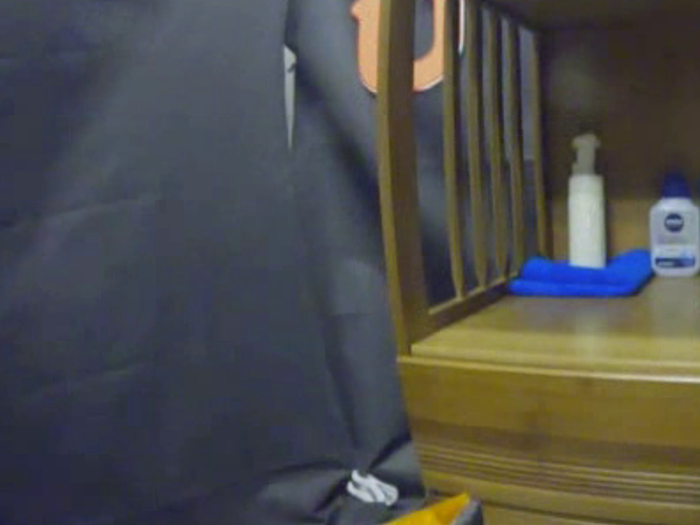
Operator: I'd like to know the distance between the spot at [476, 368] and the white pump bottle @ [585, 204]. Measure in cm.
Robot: 33.7 cm
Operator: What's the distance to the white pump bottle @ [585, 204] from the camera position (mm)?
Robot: 638 mm
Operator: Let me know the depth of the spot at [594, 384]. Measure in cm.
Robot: 35.7 cm
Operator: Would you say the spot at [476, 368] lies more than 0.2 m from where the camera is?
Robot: Yes
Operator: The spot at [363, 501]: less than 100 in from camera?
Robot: Yes
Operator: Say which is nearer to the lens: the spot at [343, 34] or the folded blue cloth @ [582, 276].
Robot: The folded blue cloth @ [582, 276]
